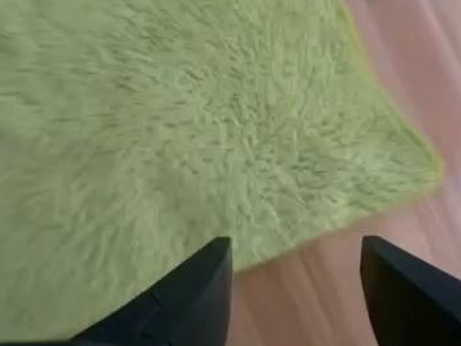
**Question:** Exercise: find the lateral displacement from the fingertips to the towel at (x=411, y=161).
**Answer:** For the towel at (x=411, y=161): 60 mm to the right.

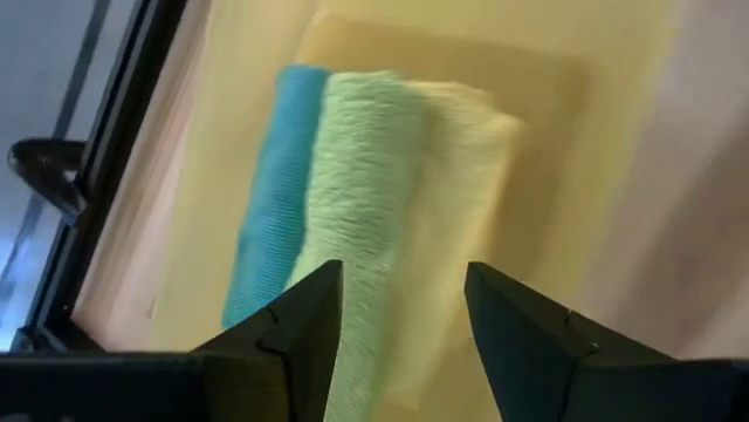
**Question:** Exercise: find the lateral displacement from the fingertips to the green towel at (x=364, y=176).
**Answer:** For the green towel at (x=364, y=176): 16 mm to the left.

